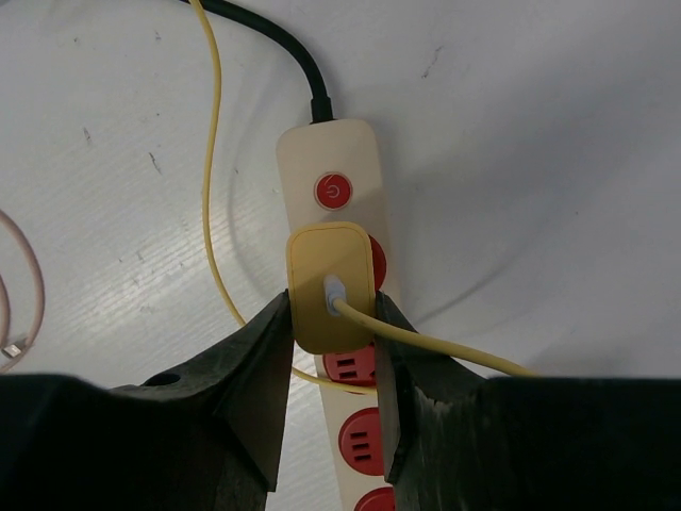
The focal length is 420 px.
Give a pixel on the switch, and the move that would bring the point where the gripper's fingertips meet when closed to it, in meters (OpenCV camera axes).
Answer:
[333,193], offset (-0.002, -0.046, 0.039)

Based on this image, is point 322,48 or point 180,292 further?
point 180,292

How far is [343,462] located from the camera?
211mm

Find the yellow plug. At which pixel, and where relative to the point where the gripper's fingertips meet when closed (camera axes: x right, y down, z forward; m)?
[331,279], offset (0.000, -0.010, -0.017)

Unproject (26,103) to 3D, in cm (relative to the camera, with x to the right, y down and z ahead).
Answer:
(-16.6, -7.7, 21.2)

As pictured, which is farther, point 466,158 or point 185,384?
point 466,158

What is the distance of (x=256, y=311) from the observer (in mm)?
228

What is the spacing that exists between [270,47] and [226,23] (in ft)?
0.081

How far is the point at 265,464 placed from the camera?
0.106 m

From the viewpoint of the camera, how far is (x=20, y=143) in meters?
0.215

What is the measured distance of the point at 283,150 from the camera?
0.614 ft

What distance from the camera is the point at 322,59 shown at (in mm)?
207

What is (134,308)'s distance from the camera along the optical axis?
228 mm

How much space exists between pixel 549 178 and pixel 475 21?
0.285 ft

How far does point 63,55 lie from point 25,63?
0.066 feet

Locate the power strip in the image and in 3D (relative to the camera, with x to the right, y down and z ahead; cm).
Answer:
(328, 158), at (-0.9, -4.3, 18.7)

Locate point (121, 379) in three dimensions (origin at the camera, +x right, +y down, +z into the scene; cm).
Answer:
(-12.9, 7.1, 23.5)

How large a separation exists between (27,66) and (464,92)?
22.1 cm

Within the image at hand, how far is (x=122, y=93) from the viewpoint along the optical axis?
0.692 feet

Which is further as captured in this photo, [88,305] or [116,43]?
[88,305]
